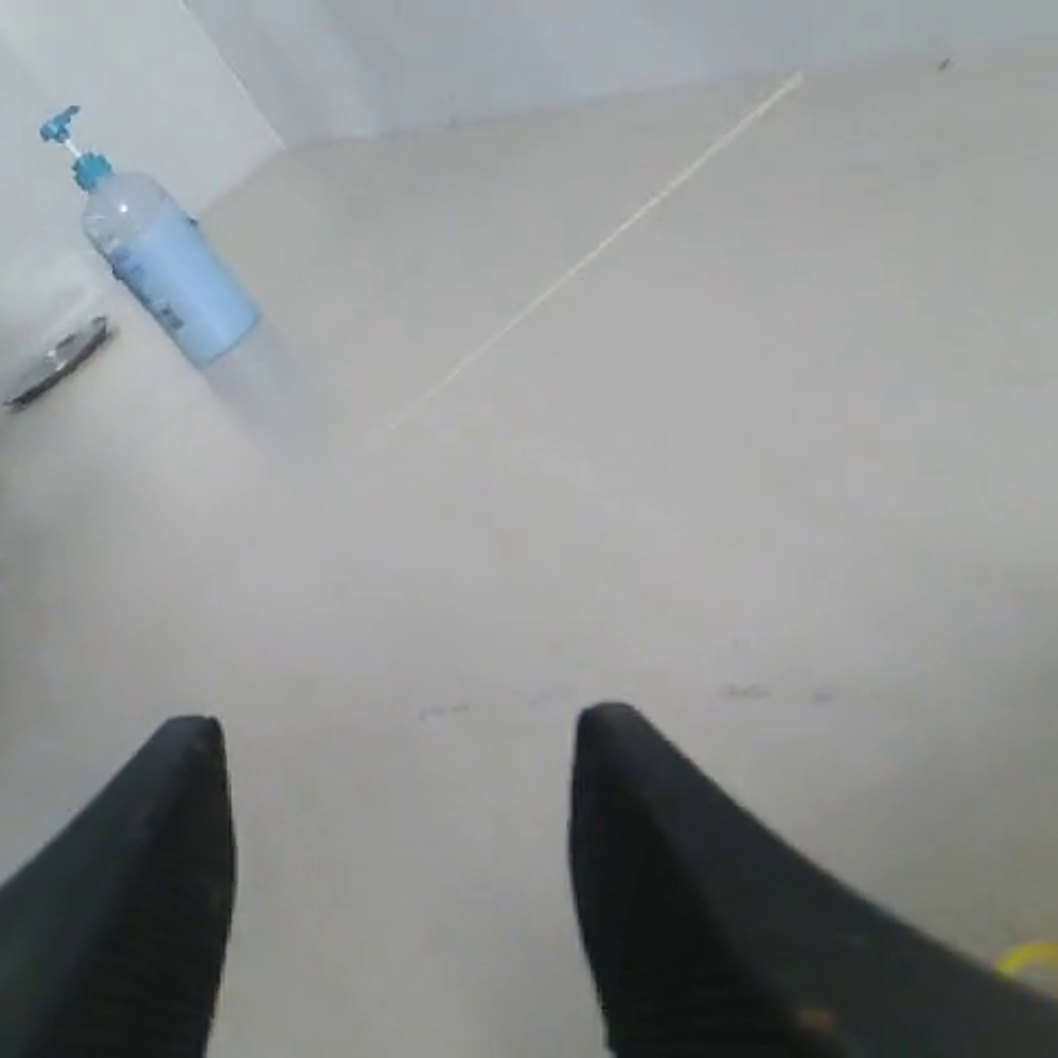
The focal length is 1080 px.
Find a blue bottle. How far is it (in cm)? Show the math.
Position in the image: (170, 274)
Edges: (108, 262), (174, 204)
Span in the image = sqrt((174 - 108)^2 + (262 - 204)^2) = 88 px
Real span: about 8.5 cm
Depth = focal length * real span / span in the image = 1080 * 8.5 / 88 = 104.3 cm
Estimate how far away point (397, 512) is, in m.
0.584
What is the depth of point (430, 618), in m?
0.488
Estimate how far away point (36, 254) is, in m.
1.836
